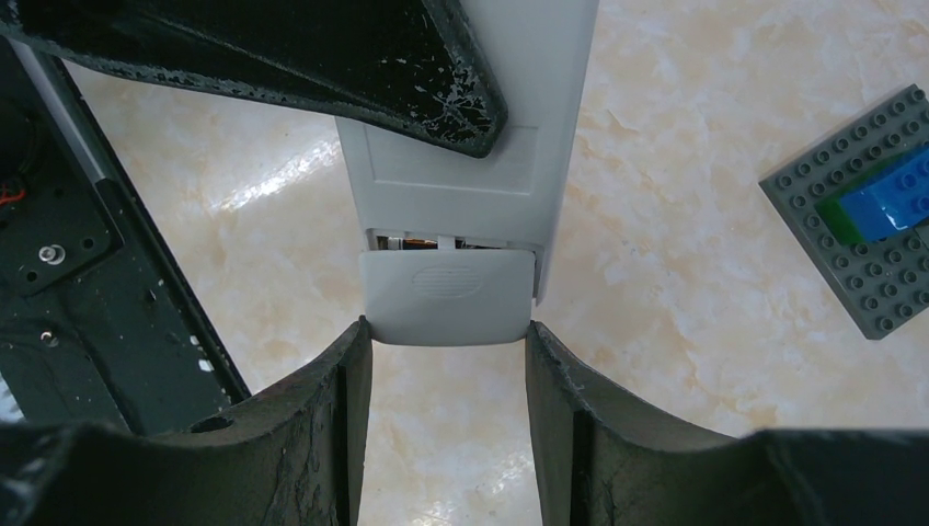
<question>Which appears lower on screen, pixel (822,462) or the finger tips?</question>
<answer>Pixel (822,462) is lower in the frame.</answer>
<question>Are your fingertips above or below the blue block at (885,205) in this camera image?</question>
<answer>In the camera image, the fingertips are below the blue block at (885,205).</answer>
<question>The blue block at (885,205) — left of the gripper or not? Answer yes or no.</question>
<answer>no</answer>
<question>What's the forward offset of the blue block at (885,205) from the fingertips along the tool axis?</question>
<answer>Still 12.5 cm.</answer>
